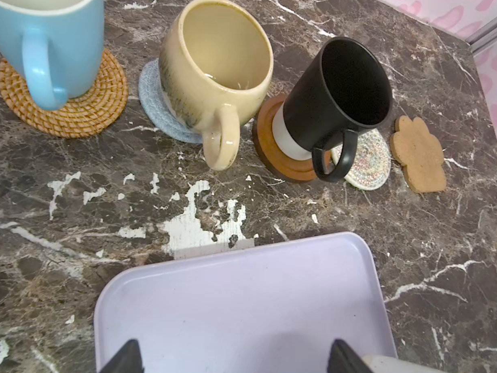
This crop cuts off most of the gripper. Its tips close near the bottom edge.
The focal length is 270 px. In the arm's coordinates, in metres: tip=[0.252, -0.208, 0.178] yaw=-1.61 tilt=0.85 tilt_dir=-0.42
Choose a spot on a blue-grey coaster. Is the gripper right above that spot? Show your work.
Blue-grey coaster: pixel (153, 104)
Spot straight below the gripper: (157, 319)
Offset right in the picture ≈ -0.020 m
Offset up in the picture ≈ 0.197 m
Picture right, in the arm's axes = (cos(yaw), sin(yaw)) = (cos(-1.61), sin(-1.61)) = (-0.039, -0.999)
Picture up, in the arm's axes = (-sin(yaw), cos(yaw)) = (0.999, -0.039)
Move = offset right · picture right + offset up · picture up = -0.020 · (-0.039, -0.999) + 0.197 · (0.999, -0.039) = (0.198, 0.012) m
Goal = tip + move = (0.252, -0.208) + (0.198, 0.012) = (0.450, -0.196) m
Distance to move = √(0.198² + 0.012²) = 0.198 m
Lined up (within 0.02 m)? 0.198 ≥ 0.02, so no
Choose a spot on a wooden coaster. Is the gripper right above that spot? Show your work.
Wooden coaster: pixel (268, 146)
Spot straight below the gripper: (157, 319)
Offset right in the picture ≈ 0.113 m
Offset up in the picture ≈ 0.174 m
Picture right, in the arm's axes = (cos(yaw), sin(yaw)) = (cos(-1.61), sin(-1.61)) = (-0.039, -0.999)
Picture up, in the arm's axes = (-sin(yaw), cos(yaw)) = (0.999, -0.039)
Move = offset right · picture right + offset up · picture up = 0.113 · (-0.039, -0.999) + 0.174 · (0.999, -0.039) = (0.169, -0.120) m
Goal = tip + move = (0.252, -0.208) + (0.169, -0.120) = (0.421, -0.328) m
Distance to move = √(0.169² + (-0.120)²) = 0.207 m
Lined up (within 0.02 m)? 0.207 ≥ 0.02, so no
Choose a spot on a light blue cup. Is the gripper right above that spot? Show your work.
Light blue cup: pixel (36, 21)
Spot straight below the gripper: (157, 319)
Offset right in the picture ≈ -0.098 m
Offset up in the picture ≈ 0.165 m
Picture right, in the arm's axes = (cos(yaw), sin(yaw)) = (cos(-1.61), sin(-1.61)) = (-0.039, -0.999)
Picture up, in the arm's axes = (-sin(yaw), cos(yaw)) = (0.999, -0.039)
Move = offset right · picture right + offset up · picture up = -0.098 · (-0.039, -0.999) + 0.165 · (0.999, -0.039) = (0.169, 0.091) m
Goal = tip + move = (0.252, -0.208) + (0.169, 0.091) = (0.421, -0.117) m
Distance to move = √(0.169² + 0.091²) = 0.192 m
Lined up (within 0.02 m)? 0.192 ≥ 0.02, so no
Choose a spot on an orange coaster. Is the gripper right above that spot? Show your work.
Orange coaster: pixel (90, 112)
Spot straight below the gripper: (157, 319)
Offset right in the picture ≈ -0.076 m
Offset up in the picture ≈ 0.175 m
Picture right, in the arm's axes = (cos(yaw), sin(yaw)) = (cos(-1.61), sin(-1.61)) = (-0.039, -0.999)
Picture up, in the arm's axes = (-sin(yaw), cos(yaw)) = (0.999, -0.039)
Move = offset right · picture right + offset up · picture up = -0.076 · (-0.039, -0.999) + 0.175 · (0.999, -0.039) = (0.178, 0.069) m
Goal = tip + move = (0.252, -0.208) + (0.178, 0.069) = (0.430, -0.139) m
Distance to move = √(0.178² + 0.069²) = 0.191 m
Lined up (within 0.02 m)? 0.191 ≥ 0.02, so no
